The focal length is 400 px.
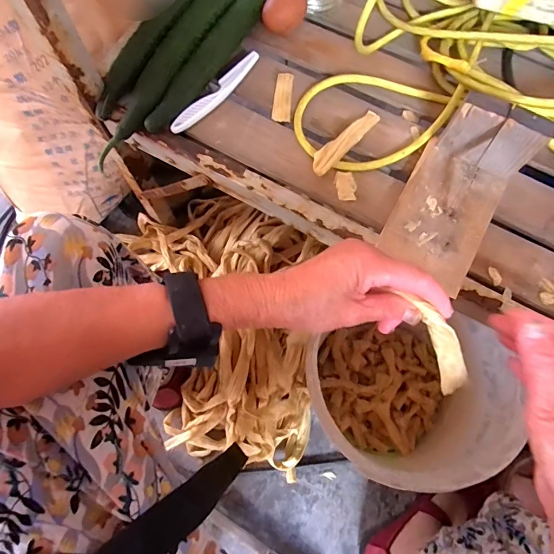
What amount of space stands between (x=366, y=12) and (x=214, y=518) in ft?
2.27

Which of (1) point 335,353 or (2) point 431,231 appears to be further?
(1) point 335,353

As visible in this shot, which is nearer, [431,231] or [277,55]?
[431,231]

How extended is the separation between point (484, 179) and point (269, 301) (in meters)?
0.27

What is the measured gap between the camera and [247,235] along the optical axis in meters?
0.70

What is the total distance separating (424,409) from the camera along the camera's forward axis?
2.101 ft

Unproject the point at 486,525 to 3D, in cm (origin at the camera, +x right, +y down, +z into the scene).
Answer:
(25.5, 30.4, 48.5)

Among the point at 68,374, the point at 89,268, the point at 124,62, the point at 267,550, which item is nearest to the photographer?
the point at 68,374

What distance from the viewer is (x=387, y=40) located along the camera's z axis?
0.47 m

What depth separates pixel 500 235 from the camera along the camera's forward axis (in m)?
0.40

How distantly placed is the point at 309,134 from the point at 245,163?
0.08 meters

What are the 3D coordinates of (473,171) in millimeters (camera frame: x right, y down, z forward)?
(195, -105, 396)

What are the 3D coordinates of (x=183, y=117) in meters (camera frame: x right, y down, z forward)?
(-0.101, -0.173, 0.431)

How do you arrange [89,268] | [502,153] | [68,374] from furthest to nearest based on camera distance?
[502,153] → [89,268] → [68,374]

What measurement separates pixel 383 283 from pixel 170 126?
297 millimetres

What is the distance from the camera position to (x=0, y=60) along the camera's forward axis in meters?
0.45

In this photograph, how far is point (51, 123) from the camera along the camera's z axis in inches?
22.33

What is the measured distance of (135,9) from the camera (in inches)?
20.26

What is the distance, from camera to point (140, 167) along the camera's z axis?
1.871 ft

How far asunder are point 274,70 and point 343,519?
0.66 m

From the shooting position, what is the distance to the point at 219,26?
0.44 meters

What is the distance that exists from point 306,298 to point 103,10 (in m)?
0.47

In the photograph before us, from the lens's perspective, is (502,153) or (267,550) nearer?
(502,153)
